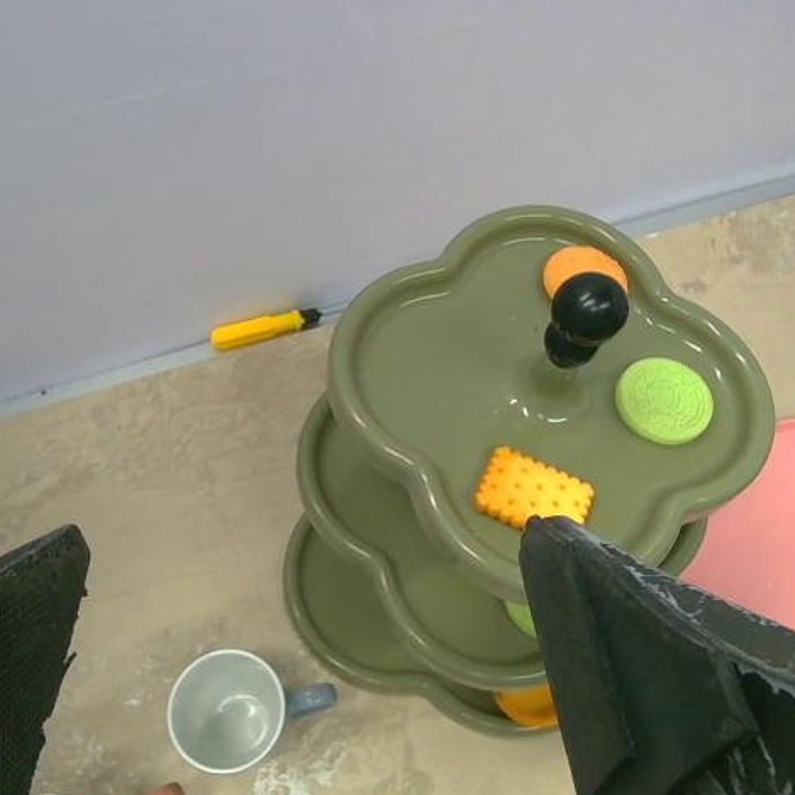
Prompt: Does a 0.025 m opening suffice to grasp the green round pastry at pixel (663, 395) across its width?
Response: no

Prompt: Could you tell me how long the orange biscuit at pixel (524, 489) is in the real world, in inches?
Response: Around 1.8 in, longest side.

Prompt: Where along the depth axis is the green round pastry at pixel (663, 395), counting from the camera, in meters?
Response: I'd estimate 0.338 m.

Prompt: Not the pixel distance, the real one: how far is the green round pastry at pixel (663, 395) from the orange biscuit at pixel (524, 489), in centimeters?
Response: Looks like 8.5 cm.

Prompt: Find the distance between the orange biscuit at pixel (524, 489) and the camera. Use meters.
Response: Depth: 0.313 m.

